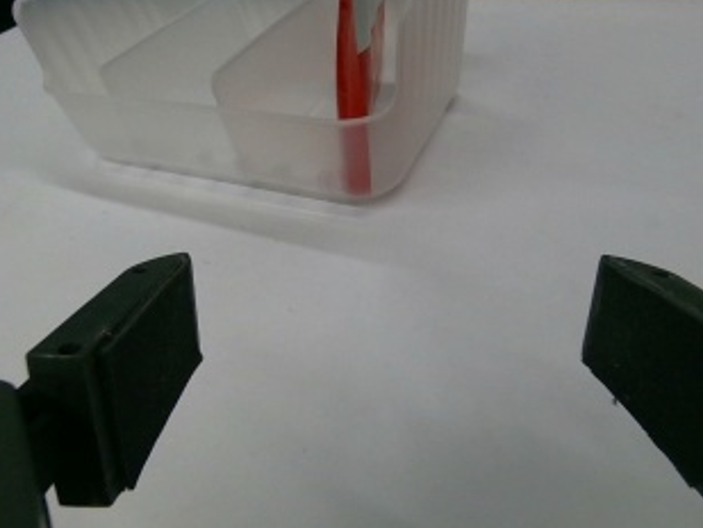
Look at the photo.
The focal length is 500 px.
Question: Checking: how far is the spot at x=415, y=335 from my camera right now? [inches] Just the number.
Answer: 7.4

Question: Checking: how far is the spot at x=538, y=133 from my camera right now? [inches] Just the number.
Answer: 10.5

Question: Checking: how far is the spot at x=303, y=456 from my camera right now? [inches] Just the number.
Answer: 6.4

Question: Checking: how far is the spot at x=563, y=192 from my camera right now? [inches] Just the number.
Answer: 9.1

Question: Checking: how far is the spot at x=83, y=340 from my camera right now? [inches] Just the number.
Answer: 2.6

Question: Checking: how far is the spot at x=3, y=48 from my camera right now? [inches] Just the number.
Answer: 20.2

